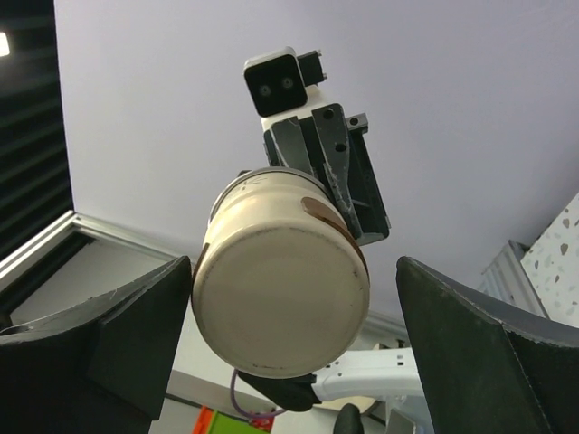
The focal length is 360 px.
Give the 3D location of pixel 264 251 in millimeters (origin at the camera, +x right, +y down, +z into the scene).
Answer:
(-11, 10, 119)

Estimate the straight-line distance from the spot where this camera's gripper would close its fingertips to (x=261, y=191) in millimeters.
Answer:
35

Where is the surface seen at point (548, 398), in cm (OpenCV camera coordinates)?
(4.4, 3.0, 6.1)

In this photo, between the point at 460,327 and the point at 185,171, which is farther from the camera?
the point at 185,171

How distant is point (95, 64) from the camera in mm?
626

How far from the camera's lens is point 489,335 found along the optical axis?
77 mm

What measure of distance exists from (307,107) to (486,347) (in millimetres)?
236

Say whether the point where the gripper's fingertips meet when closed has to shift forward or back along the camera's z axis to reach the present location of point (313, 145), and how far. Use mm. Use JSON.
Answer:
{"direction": "forward", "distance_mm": 90}

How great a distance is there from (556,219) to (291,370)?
2.069ft

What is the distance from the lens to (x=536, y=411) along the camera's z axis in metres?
0.065

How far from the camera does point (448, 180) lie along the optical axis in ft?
2.075

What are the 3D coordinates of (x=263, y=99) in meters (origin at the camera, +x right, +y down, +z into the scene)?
(-0.025, -0.094, 0.274)

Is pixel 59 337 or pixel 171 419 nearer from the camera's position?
pixel 59 337

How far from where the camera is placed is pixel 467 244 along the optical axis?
0.701m

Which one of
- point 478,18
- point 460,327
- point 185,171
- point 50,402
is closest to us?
point 50,402

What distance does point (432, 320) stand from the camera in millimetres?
109

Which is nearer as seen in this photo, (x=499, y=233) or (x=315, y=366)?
(x=315, y=366)

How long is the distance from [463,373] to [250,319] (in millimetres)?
69

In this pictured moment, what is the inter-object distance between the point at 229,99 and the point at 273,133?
1.347ft

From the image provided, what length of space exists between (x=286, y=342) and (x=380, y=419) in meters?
2.567

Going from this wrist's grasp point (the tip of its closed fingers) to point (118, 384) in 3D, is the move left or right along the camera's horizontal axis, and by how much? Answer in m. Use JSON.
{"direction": "left", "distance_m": 0.044}

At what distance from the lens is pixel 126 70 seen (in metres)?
0.621

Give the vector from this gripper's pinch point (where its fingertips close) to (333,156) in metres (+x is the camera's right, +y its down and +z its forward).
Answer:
(0.024, -0.059, 0.073)

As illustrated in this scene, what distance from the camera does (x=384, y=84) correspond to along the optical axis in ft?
1.835

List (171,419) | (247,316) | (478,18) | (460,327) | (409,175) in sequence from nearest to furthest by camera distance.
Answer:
(460,327) < (247,316) < (478,18) < (409,175) < (171,419)

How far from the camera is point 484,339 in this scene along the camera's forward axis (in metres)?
0.079

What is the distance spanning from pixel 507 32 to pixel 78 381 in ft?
2.020
